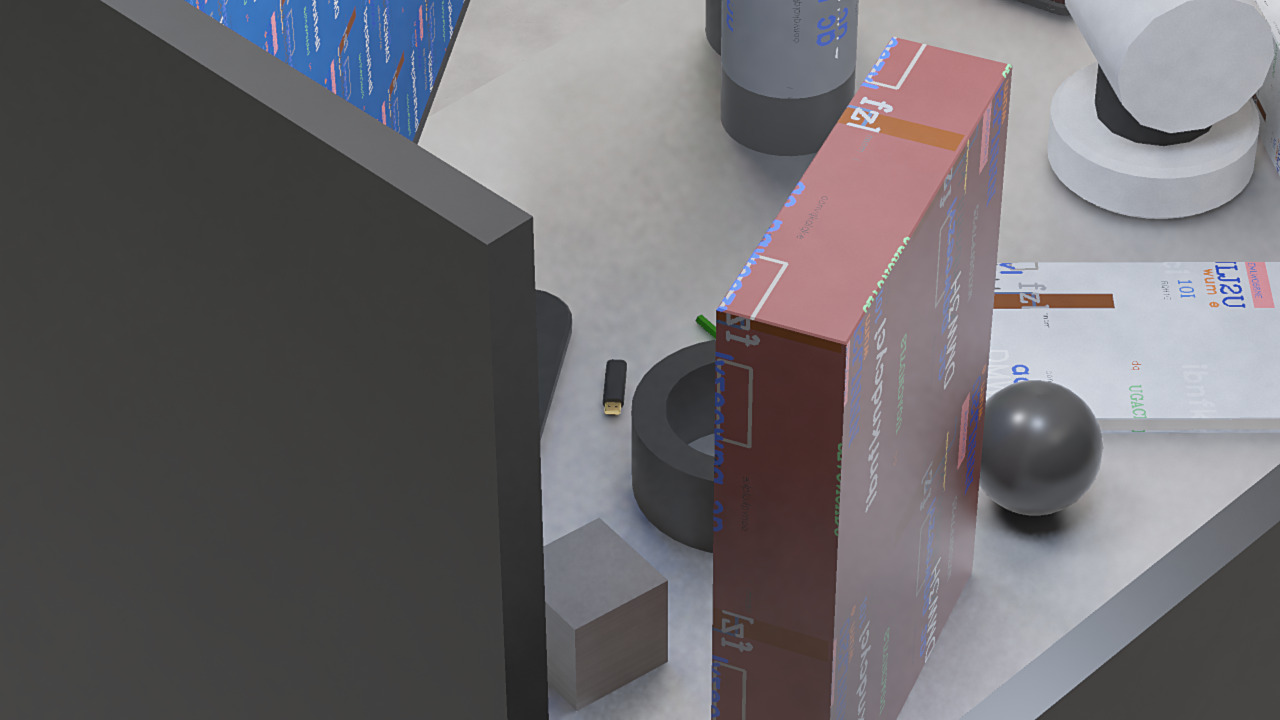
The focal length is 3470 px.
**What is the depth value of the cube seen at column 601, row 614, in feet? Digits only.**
5.2

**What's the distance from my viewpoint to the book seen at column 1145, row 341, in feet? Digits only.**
5.9

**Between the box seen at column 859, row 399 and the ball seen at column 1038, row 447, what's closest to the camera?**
box

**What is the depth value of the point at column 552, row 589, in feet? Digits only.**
5.3

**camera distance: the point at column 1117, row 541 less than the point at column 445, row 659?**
No.

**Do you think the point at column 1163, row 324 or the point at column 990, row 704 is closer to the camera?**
point at column 990, row 704

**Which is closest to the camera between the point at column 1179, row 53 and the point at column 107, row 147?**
point at column 107, row 147

